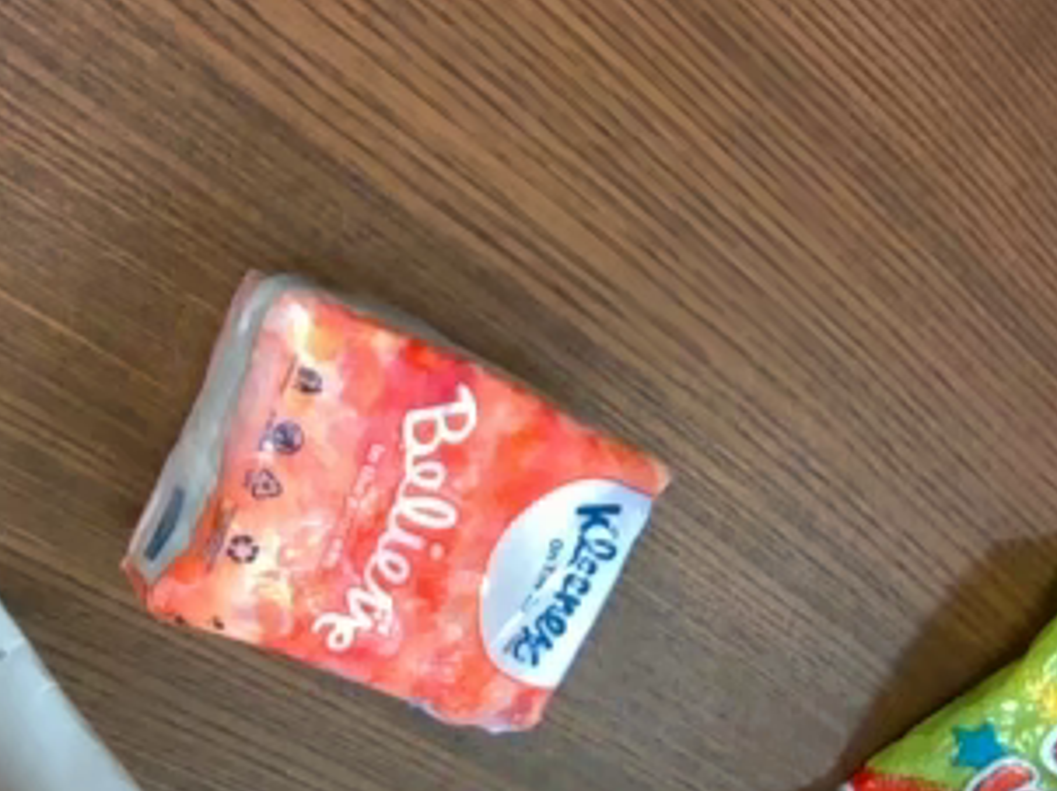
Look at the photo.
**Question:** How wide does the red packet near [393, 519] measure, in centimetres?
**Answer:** 7.2 centimetres.

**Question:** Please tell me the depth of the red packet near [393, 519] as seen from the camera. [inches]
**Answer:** 6.8 inches.

